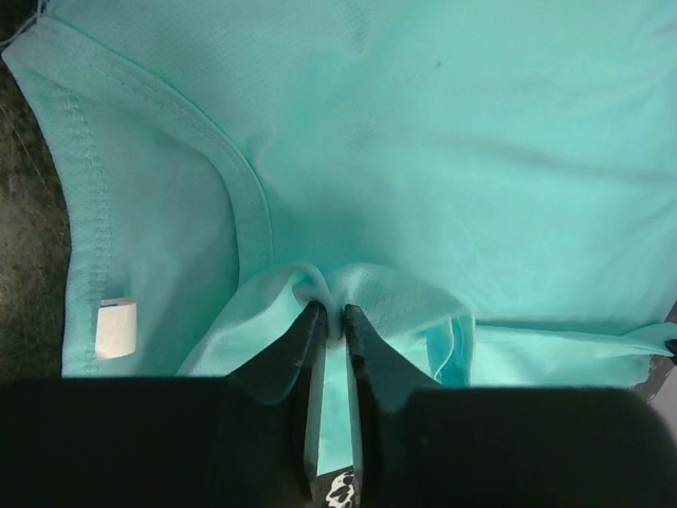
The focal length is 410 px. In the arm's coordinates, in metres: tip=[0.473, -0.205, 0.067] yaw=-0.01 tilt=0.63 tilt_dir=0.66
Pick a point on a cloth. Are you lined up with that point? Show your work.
Cloth: at (452, 168)
Spot straight below the gripper: (306, 281)
Offset right in the picture: about 0.095 m
Offset up in the picture: about 0.028 m
Picture right, in the arm's axes = (cos(yaw), sin(yaw)) = (cos(-0.01), sin(-0.01)) = (1.000, -0.010)
Picture up, in the arm's axes = (-sin(yaw), cos(yaw)) = (0.010, 1.000)
Move = offset right * picture right + offset up * picture up = 0.095 * (1.000, -0.010) + 0.028 * (0.010, 1.000) = (0.095, 0.027) m
Target = tip + move = (0.473, -0.205) + (0.095, 0.027) = (0.568, -0.178) m
Length of the move = sqrt(0.095^2 + 0.027^2) = 0.099 m
Lined up (within 0.02 m)? 0.099 >= 0.02, so no
